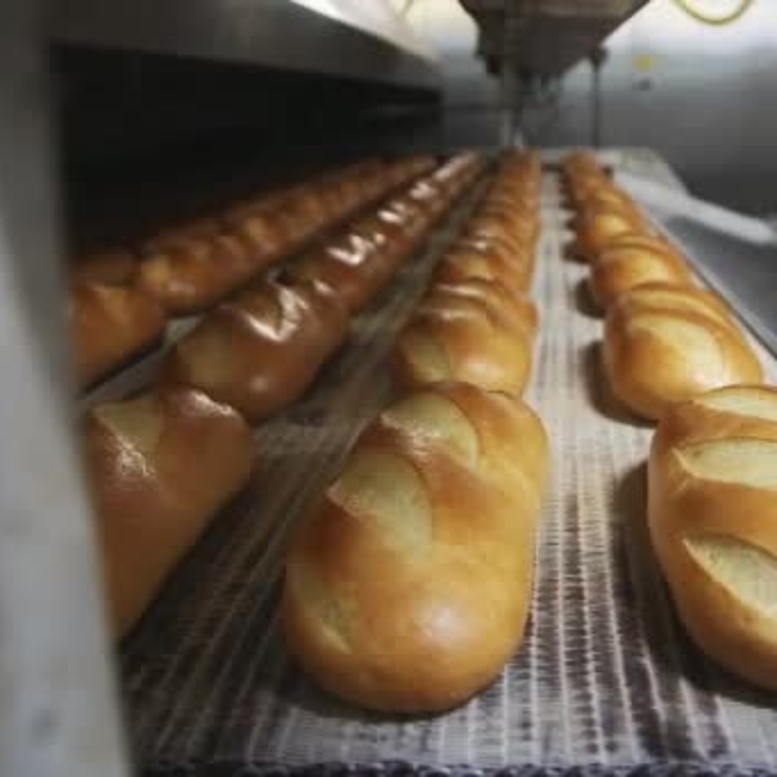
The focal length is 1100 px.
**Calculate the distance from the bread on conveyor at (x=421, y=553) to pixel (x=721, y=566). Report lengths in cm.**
14.5 cm

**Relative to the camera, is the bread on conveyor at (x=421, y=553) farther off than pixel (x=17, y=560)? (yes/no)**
Yes

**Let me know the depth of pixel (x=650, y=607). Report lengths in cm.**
56.9 cm

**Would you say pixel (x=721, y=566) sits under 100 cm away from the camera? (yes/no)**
Yes

